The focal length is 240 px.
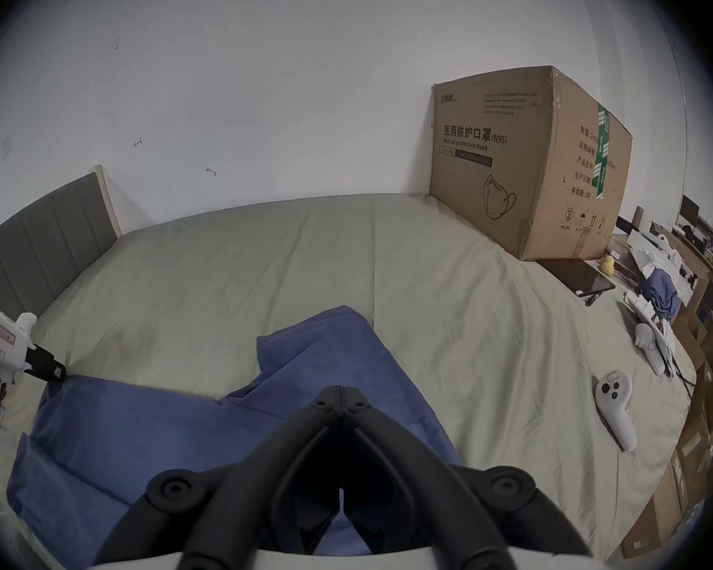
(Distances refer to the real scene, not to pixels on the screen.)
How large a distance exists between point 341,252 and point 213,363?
343 millimetres

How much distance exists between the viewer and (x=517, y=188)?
0.50 meters

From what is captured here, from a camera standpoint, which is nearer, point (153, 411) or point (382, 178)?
point (153, 411)

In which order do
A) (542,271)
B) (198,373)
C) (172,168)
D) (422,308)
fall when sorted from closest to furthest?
(198,373) < (422,308) < (542,271) < (172,168)

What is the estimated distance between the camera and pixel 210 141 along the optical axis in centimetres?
71.7

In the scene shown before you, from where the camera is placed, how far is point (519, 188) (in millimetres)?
493

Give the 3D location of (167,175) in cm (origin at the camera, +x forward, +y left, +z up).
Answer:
(73.5, 79.2, 47.7)

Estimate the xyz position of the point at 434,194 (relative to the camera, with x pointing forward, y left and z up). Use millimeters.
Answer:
(982, -346, 396)

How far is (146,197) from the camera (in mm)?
753

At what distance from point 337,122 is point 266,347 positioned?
86.9 cm

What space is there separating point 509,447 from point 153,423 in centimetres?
40.3

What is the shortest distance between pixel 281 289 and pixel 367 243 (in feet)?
0.79

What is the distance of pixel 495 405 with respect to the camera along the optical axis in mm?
229

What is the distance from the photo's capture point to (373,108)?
77.3 cm

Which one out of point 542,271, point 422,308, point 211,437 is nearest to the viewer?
point 211,437

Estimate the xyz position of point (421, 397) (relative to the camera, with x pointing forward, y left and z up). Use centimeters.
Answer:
(23.4, -7.1, -12.0)

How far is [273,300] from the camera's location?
38.0 centimetres

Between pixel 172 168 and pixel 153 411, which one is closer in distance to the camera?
pixel 153 411

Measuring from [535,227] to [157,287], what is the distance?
2.942 feet

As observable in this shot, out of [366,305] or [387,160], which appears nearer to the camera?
[366,305]

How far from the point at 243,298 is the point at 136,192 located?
975mm

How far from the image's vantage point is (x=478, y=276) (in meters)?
0.45

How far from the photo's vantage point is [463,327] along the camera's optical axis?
1.102 ft
